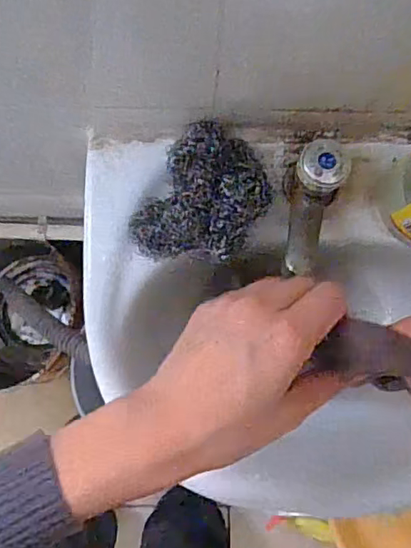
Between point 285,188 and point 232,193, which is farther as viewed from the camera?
point 285,188

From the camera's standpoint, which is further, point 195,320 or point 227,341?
point 195,320

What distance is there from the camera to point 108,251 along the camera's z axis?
19.04 inches

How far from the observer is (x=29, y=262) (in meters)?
1.25

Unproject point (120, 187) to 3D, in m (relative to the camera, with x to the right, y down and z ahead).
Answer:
(-0.076, -0.078, 0.483)

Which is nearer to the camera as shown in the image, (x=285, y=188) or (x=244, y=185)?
(x=244, y=185)

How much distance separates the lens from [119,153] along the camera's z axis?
484 mm

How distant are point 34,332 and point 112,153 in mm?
877

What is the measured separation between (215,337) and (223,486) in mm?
272

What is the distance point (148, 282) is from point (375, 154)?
233mm

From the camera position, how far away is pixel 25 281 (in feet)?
4.11

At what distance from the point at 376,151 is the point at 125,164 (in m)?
0.23

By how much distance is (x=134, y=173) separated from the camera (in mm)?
485

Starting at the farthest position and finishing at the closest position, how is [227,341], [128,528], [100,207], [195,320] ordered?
[128,528] → [100,207] → [195,320] → [227,341]

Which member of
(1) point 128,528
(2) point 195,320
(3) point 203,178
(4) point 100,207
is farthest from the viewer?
(1) point 128,528

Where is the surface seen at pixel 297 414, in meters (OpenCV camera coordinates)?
(0.048, 0.072, 0.288)

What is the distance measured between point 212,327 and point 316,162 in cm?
20.1

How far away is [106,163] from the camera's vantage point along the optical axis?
48.3 centimetres

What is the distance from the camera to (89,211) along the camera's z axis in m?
0.48

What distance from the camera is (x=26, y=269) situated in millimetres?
1252

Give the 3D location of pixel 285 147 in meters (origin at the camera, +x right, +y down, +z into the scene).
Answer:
(0.072, -0.114, 0.485)

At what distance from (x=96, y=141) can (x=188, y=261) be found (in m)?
0.14

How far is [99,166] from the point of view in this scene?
0.48 meters
